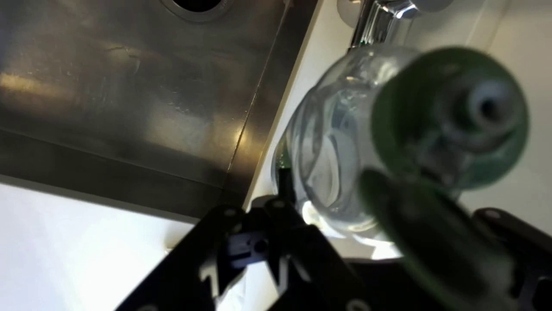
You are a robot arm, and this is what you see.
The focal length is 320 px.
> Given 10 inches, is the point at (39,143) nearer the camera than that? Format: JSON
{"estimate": false}
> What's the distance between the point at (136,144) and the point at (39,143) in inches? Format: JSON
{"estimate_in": 5}
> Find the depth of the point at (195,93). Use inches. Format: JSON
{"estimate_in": 19}
